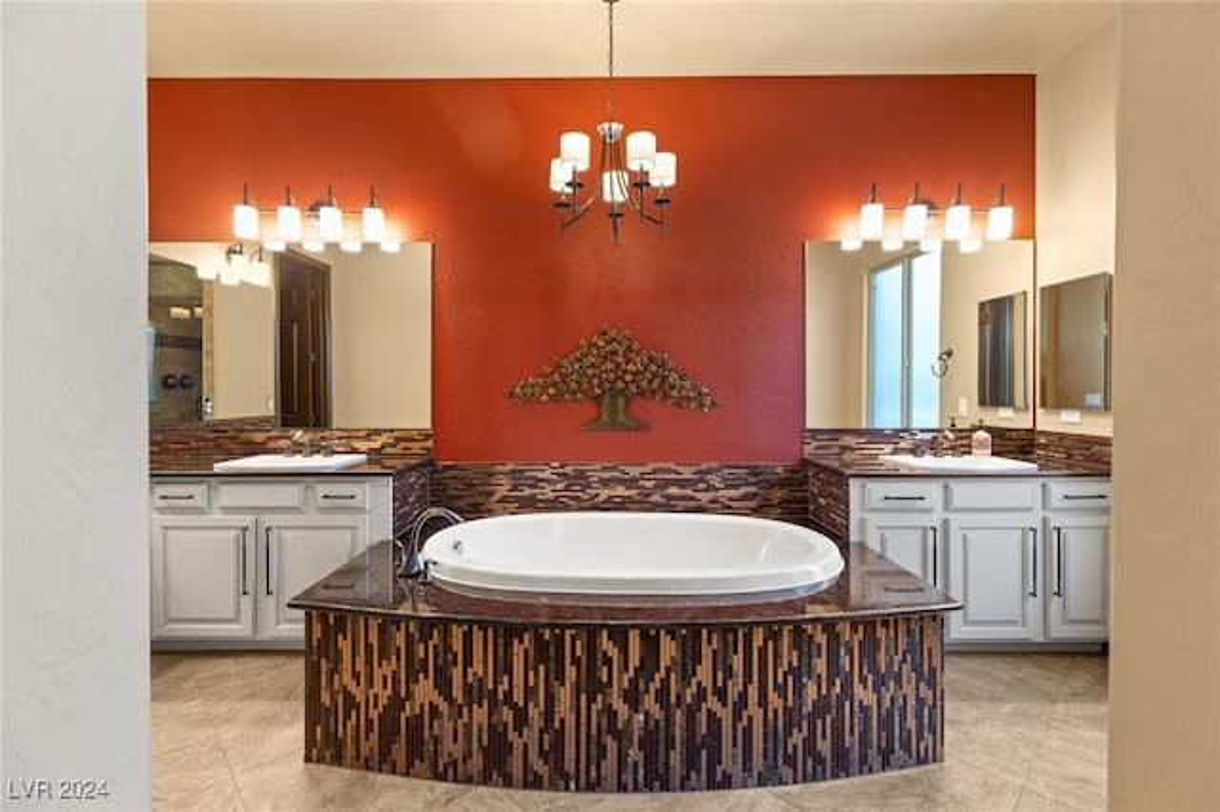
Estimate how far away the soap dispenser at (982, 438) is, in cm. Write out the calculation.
Opposite edges: (980, 419), (980, 456)
Real size ≈ 18.8 cm
Size in pixels = 456 - 419 = 37 px
Focal length ≈ 730 px
Distance from the camera = focal length × real size / size in pixels = 730 × 18.8 / 37 = 370.9 cm
